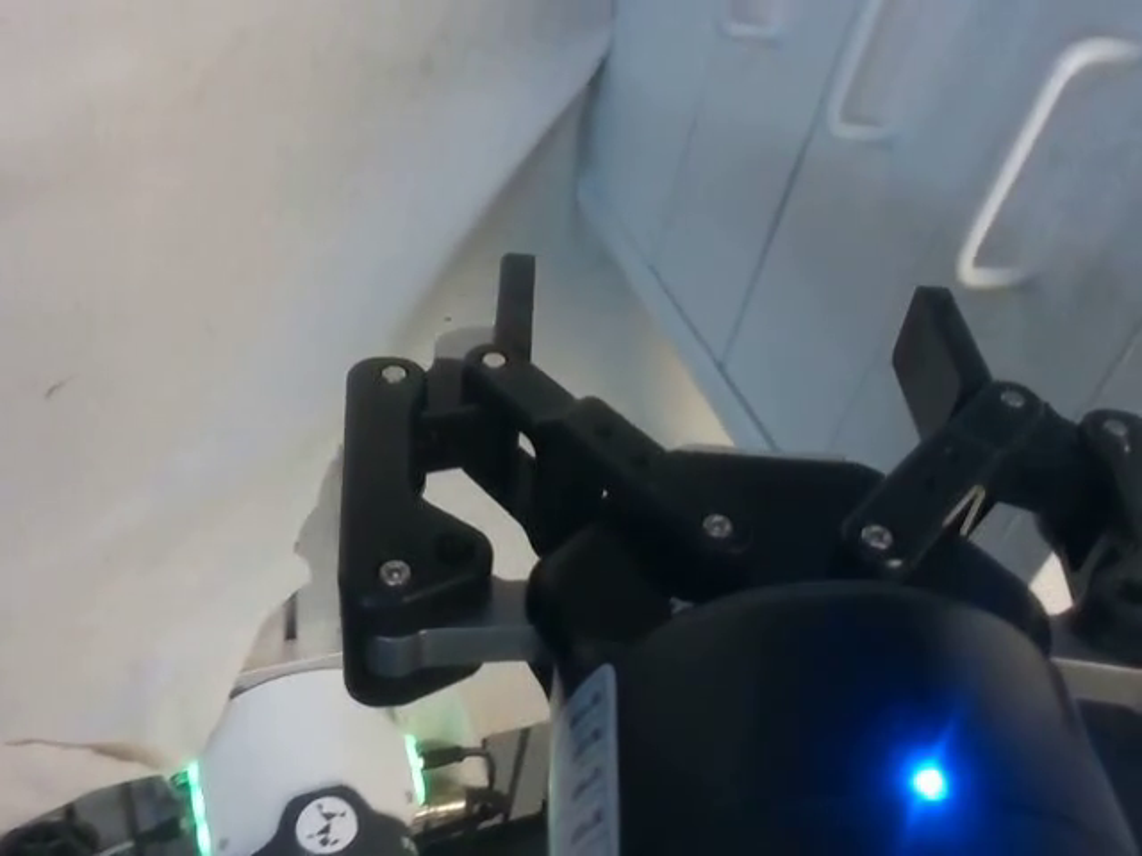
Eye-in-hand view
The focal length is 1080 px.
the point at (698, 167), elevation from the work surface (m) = 0.107
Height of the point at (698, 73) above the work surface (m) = 0.088
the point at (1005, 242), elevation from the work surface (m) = 0.272
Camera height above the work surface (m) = 0.464
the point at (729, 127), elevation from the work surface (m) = 0.121
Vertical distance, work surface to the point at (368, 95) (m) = 0.000
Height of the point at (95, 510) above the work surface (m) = 0.000
